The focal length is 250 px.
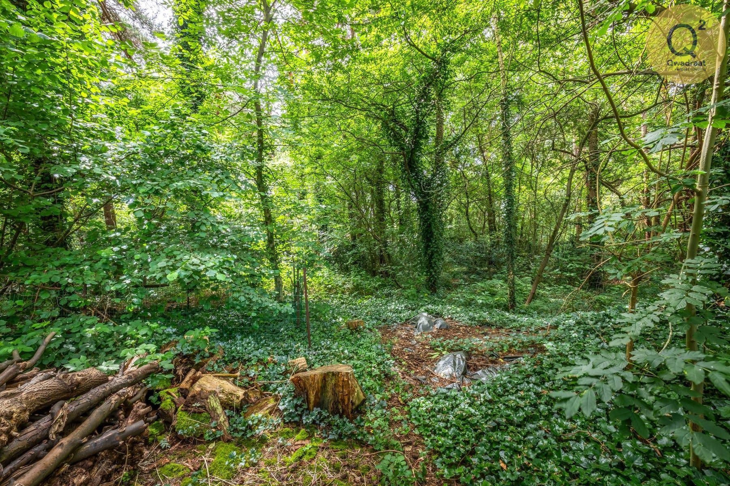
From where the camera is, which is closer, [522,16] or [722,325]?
[722,325]

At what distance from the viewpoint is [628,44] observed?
3.57 metres

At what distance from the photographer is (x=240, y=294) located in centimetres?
379

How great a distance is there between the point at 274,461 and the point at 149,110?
244 inches

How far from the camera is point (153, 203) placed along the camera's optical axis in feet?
12.4

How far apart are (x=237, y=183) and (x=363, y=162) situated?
618cm

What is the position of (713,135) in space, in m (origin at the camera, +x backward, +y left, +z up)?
(-1.46, -2.00, 0.62)

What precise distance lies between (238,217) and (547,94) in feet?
17.0

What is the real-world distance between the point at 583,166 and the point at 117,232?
22.7 ft

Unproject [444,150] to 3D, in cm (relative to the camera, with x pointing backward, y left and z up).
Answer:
(-807, -251, 294)

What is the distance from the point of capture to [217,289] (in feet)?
14.2

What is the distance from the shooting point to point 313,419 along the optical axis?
295 cm

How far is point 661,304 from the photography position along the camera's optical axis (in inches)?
59.3

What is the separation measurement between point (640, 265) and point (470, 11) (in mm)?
7087

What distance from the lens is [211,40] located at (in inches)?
216

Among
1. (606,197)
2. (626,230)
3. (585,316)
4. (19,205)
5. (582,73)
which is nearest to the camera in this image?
(626,230)

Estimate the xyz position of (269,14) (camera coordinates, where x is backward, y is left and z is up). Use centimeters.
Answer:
(-566, 211, 508)

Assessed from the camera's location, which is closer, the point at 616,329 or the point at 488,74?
the point at 616,329

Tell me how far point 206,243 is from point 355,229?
6.65 m

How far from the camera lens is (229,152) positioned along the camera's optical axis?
14.4 ft

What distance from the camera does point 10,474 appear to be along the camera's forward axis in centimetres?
194

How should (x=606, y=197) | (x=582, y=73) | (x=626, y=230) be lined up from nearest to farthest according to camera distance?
1. (x=626, y=230)
2. (x=582, y=73)
3. (x=606, y=197)

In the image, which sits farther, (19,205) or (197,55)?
(197,55)
